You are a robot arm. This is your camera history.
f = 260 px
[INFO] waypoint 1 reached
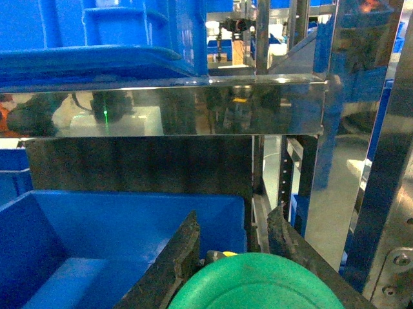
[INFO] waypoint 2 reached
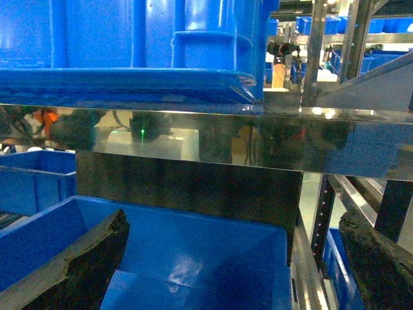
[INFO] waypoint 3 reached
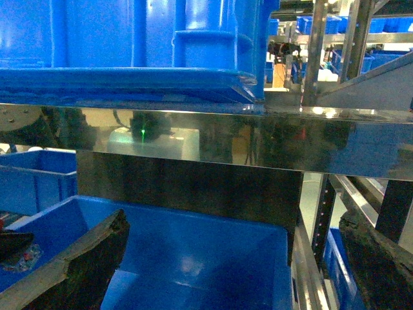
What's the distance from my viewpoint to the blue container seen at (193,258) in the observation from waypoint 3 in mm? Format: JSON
{"result_mm": 520}
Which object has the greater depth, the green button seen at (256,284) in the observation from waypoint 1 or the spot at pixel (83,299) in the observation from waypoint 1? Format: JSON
{"result": "spot at pixel (83,299) in the observation from waypoint 1"}
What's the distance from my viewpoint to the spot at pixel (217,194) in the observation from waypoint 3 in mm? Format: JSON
{"result_mm": 496}
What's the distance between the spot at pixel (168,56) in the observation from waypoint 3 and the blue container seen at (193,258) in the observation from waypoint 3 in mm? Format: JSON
{"result_mm": 435}
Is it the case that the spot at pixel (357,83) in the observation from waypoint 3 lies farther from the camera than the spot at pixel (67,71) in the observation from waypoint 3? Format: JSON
{"result": true}
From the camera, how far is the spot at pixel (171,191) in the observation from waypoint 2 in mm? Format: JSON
{"result_mm": 521}
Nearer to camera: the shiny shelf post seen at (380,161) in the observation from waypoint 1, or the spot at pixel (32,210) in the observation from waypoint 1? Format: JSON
{"result": "shiny shelf post seen at (380,161) in the observation from waypoint 1"}
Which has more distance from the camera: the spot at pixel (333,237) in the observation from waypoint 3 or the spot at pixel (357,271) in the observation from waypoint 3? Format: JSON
{"result": "spot at pixel (333,237) in the observation from waypoint 3"}
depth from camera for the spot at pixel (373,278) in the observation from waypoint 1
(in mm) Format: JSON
{"result_mm": 263}
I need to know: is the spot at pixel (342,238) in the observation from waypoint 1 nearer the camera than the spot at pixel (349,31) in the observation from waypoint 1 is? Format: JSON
{"result": false}
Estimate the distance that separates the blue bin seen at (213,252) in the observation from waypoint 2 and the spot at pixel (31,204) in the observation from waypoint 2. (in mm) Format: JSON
{"result_mm": 686}
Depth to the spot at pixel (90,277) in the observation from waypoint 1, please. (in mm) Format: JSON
{"result_mm": 540}
